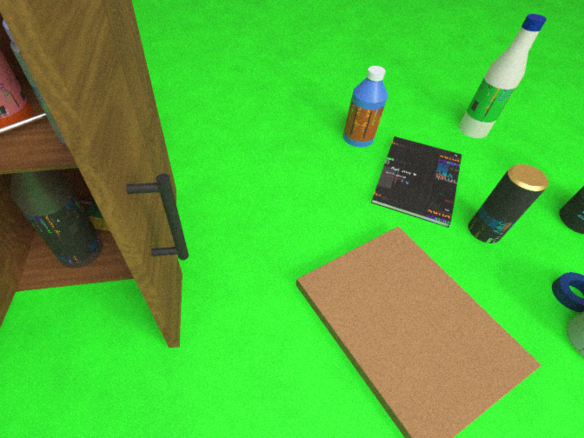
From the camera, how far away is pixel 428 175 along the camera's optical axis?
72.3 cm

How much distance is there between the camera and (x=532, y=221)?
682mm

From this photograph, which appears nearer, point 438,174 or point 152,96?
point 152,96

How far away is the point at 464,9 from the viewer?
1.261 meters

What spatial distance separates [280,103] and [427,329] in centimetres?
58.0

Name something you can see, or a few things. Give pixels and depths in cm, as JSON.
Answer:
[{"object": "book", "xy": [419, 181], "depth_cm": 71.1}, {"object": "can", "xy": [507, 202], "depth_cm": 56.9}, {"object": "bottle", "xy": [501, 81], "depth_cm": 72.5}, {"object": "box", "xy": [415, 335], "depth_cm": 50.5}]

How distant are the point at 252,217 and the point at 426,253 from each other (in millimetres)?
285

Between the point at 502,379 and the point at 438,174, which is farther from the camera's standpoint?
the point at 438,174

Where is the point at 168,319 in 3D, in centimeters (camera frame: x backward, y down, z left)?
(-41.4, 11.7, 14.5)

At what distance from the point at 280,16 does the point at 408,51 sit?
0.411m

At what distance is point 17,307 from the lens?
1.618 feet

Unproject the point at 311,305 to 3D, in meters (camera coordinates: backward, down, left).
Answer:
(-0.534, 0.125, -0.027)

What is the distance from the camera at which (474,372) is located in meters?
0.483

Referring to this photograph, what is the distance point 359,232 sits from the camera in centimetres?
63.4

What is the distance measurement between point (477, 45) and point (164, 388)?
117.8 cm

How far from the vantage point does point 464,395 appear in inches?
18.24

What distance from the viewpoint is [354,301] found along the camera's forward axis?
0.528 meters
